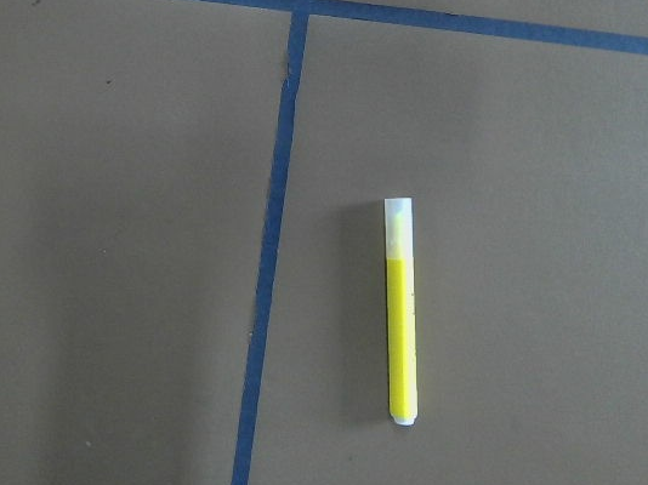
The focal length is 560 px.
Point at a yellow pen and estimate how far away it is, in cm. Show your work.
Pixel: (398, 215)
Edges: (398, 199), (403, 424)
Apparent span = √((403 − 398)² + (424 − 199)²) = 225 px
Actual span ≈ 13.3 cm
Distance = focal length × actual span ÷ apparent span = 560 × 13.3 ÷ 225 = 33.1 cm
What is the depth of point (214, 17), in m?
0.341
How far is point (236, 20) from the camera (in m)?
0.341
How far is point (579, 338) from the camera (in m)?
0.339
